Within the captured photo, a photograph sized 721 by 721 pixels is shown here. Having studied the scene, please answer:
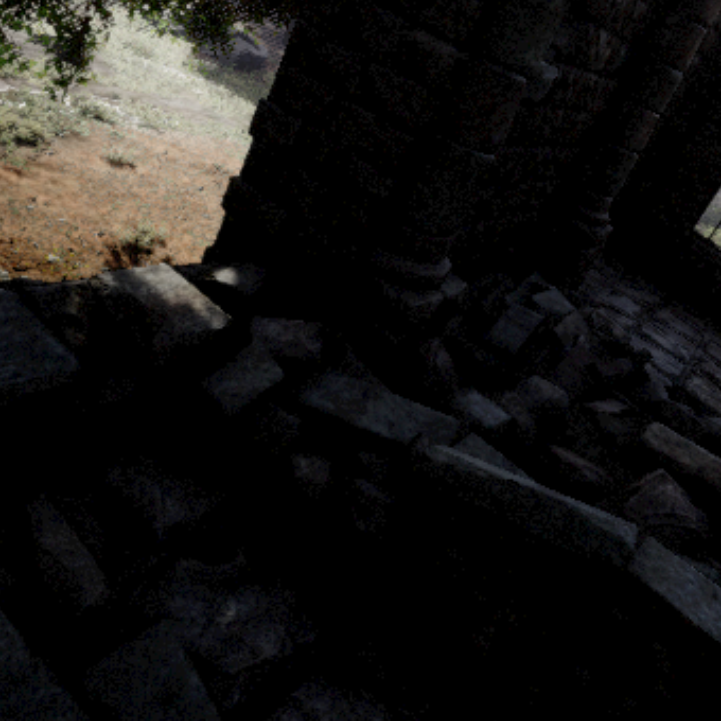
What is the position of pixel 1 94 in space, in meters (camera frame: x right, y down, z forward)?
(-5.47, -4.11, 10.36)

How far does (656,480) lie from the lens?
478 cm

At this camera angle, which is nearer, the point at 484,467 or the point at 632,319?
the point at 484,467

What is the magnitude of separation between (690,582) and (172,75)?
15.1 metres

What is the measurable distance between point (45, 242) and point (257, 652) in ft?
18.3

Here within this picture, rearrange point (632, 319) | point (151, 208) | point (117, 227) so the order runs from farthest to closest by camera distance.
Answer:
point (632, 319) > point (151, 208) > point (117, 227)

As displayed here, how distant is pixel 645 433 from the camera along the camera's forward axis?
553 centimetres

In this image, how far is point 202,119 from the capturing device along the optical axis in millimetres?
13421

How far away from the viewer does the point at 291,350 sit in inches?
184

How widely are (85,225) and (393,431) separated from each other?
5.66 meters

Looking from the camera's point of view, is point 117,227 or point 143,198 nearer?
point 117,227

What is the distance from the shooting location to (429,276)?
523 cm

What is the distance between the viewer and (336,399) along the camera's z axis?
457 centimetres

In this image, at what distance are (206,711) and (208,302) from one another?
255 centimetres

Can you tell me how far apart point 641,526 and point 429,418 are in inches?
65.8

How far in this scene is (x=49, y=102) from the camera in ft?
35.3

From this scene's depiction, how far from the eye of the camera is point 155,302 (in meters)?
4.59

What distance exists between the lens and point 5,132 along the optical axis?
360 inches

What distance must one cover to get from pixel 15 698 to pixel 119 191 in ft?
25.0

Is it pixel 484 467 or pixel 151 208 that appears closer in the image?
pixel 484 467

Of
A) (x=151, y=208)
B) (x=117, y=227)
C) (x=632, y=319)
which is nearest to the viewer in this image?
(x=117, y=227)

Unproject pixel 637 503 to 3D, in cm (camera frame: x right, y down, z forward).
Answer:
(193, 97, 476)

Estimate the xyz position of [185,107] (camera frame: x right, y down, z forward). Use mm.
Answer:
(-3582, -5252, 13671)
